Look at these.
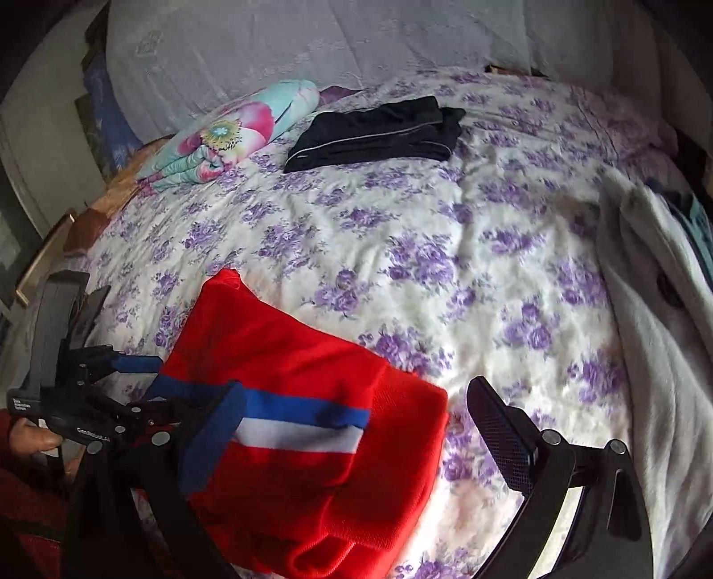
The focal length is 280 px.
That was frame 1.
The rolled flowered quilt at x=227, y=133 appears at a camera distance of 16 in.
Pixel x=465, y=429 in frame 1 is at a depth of 6 in.
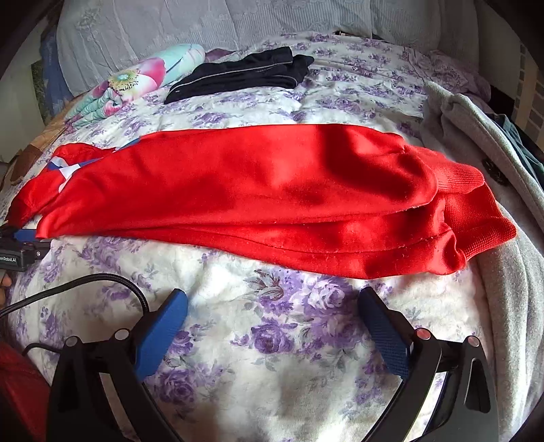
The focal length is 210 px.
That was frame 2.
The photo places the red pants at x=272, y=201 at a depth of 5 in.
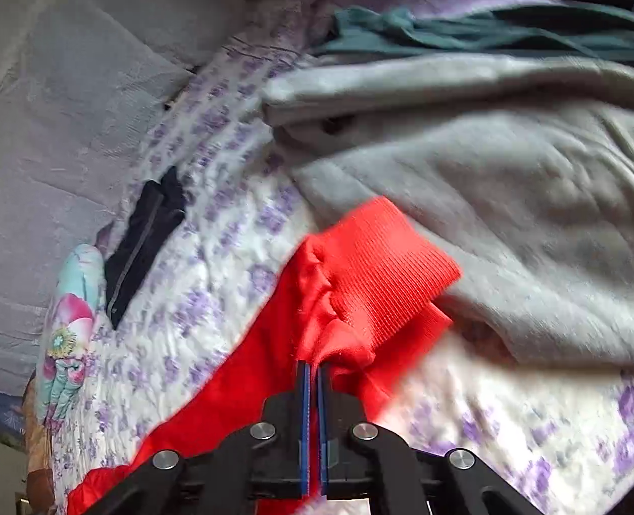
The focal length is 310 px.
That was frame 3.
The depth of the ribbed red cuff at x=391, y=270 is 5 in.
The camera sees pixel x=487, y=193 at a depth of 6 in.
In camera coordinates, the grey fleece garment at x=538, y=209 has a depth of 5 in.
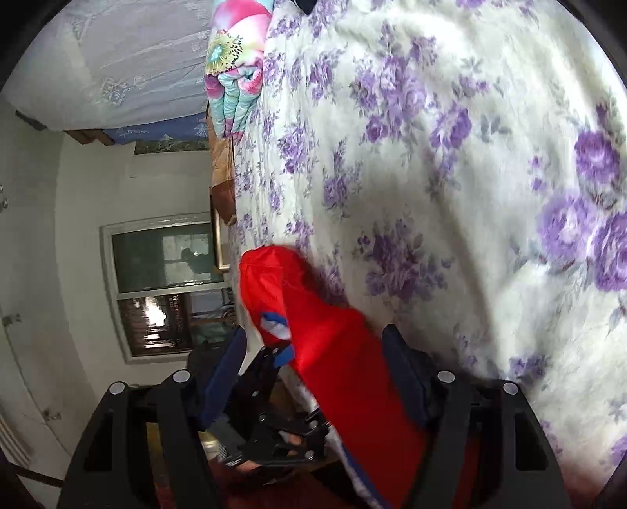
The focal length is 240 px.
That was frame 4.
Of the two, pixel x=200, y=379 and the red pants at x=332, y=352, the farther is the red pants at x=332, y=352.
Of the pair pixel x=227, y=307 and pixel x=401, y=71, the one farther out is pixel x=227, y=307.
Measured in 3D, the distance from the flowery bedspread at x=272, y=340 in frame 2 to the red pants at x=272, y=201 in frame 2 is 3 in.
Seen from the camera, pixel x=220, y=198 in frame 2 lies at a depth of 5 in.
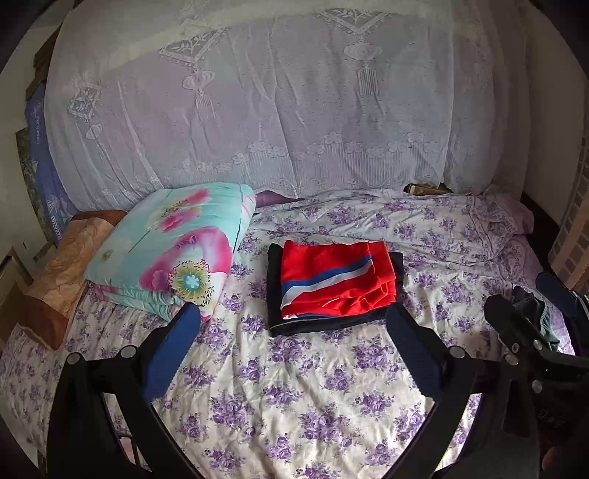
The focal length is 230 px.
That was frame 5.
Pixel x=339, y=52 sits 16 in from the camera.
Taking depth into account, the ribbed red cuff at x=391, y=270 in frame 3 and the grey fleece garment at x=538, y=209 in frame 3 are 3 in apart.
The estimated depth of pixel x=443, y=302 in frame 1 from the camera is 8 in.
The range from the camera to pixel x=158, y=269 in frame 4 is 63 in.
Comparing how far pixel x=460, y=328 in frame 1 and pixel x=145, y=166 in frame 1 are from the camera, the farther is pixel x=145, y=166 in frame 1.
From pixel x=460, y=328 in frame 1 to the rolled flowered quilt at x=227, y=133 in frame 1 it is 21 in.
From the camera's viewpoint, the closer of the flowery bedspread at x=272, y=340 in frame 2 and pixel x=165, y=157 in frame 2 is the flowery bedspread at x=272, y=340 in frame 2.
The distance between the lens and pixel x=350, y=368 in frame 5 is 14 in.
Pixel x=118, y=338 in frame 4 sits 56 in from the camera.
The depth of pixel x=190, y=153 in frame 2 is 5 in.
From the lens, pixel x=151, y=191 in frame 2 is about 5 in away.
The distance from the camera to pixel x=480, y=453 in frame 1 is 5 in.
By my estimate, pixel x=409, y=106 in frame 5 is 18 in from the camera.
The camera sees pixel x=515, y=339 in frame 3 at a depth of 4 in.
